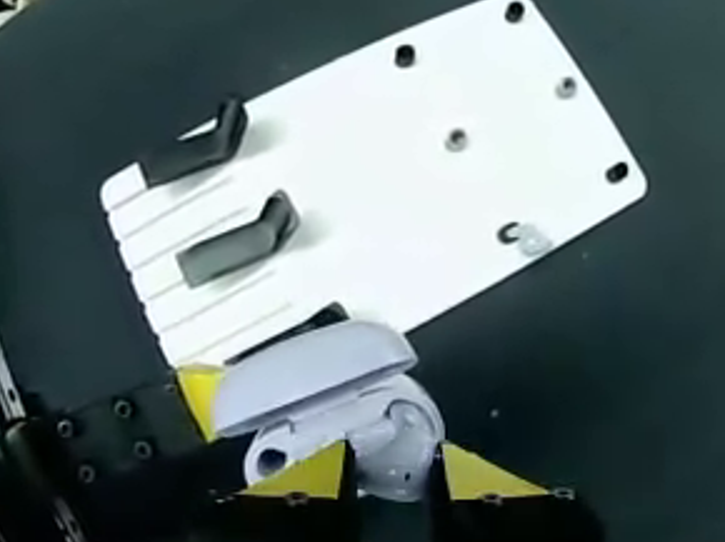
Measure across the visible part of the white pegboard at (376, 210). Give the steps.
True span ≈ 15.8 cm
Opposite edges: (309, 75), (431, 319)
Apparent span = √((431 - 309)² + (319 - 75)²) = 273 px
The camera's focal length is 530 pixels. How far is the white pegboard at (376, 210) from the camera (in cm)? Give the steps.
Distance from the camera = focal length × true span / apparent span = 530 × 15.8 / 273 = 30.7 cm
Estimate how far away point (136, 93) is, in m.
0.301
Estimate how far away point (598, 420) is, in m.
0.287
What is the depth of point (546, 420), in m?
0.286
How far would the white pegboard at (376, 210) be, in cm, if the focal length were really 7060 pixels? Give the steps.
Distance from the camera = focal length × true span / apparent span = 7060 × 15.8 / 273 = 408.6 cm
